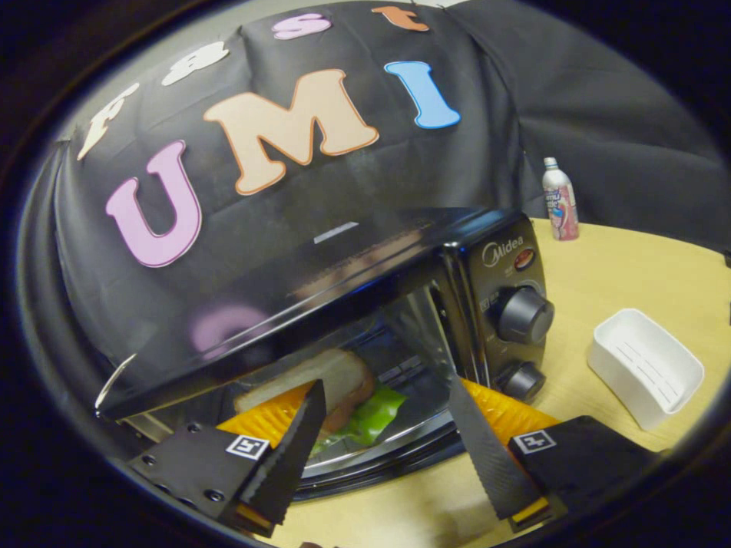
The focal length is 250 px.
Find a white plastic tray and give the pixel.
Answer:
(645, 365)

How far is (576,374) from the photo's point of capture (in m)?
0.158

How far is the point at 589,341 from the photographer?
18.3 centimetres

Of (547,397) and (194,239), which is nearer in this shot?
(547,397)

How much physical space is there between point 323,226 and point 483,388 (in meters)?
0.551

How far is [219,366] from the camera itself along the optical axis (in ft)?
0.289

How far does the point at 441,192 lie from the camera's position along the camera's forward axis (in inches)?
26.46

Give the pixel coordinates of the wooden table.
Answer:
(630,266)

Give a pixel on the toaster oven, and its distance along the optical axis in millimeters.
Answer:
[353, 305], 97 millimeters

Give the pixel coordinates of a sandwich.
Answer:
(330, 388)

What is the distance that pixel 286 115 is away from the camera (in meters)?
0.475

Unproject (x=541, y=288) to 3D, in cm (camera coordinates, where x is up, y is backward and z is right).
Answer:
(-0.9, -12.4, 10.5)

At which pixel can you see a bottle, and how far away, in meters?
(559, 199), 0.380 meters

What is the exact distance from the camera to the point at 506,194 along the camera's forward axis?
0.754 meters

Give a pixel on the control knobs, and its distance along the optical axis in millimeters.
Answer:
(522, 314), 106 millimeters

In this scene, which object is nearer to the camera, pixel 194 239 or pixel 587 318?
pixel 587 318

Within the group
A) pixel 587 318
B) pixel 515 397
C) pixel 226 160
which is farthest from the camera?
pixel 226 160

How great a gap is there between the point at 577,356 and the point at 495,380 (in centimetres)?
14.2

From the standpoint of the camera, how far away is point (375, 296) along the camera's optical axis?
0.099 metres

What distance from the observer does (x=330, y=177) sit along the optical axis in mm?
565

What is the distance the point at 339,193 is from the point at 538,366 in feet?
1.863

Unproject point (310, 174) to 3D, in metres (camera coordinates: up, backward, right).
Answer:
(0.270, -0.547, -0.134)

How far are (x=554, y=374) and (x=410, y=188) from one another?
603mm
